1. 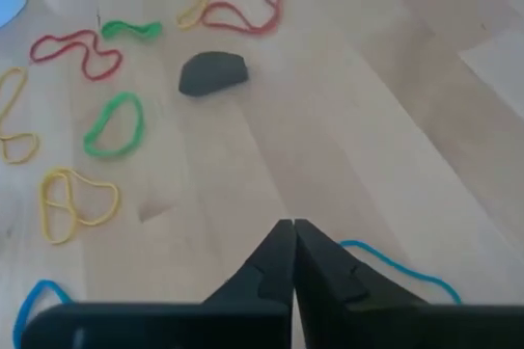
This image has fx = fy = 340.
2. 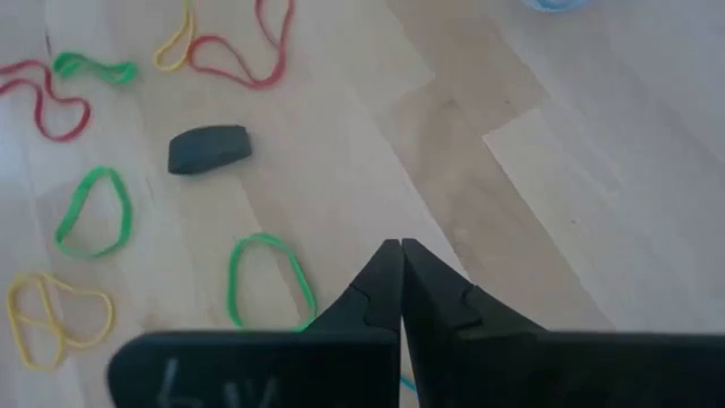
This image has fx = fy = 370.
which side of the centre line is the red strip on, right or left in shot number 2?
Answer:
Left
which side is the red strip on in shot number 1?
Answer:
Left
